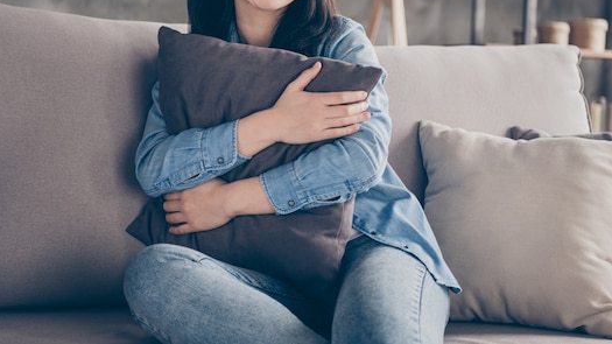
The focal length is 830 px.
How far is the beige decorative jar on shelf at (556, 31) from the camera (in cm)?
346.7
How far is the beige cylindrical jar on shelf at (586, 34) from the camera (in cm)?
352.3
